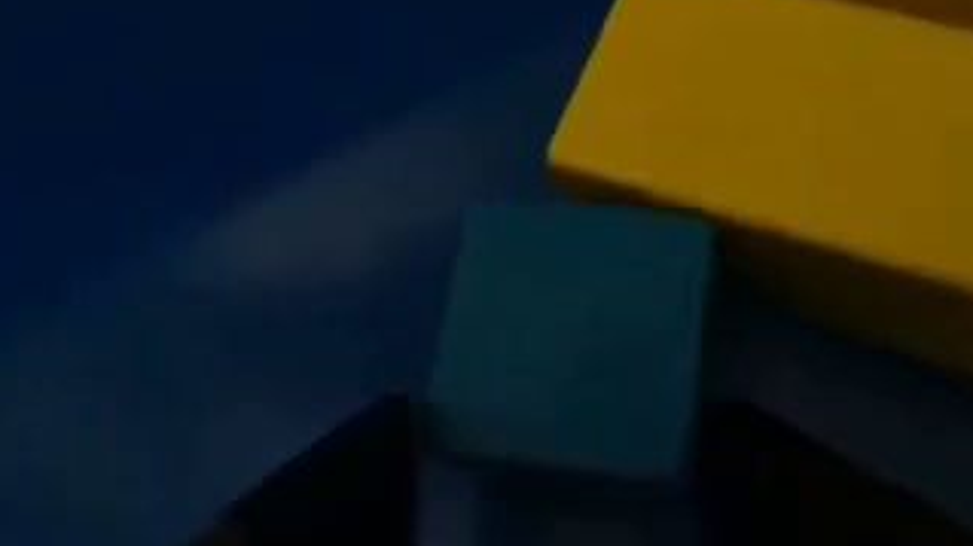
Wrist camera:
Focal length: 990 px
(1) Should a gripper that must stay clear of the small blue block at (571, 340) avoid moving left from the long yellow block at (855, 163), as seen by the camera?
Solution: yes
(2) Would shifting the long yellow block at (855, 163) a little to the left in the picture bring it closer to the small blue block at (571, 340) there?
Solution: yes
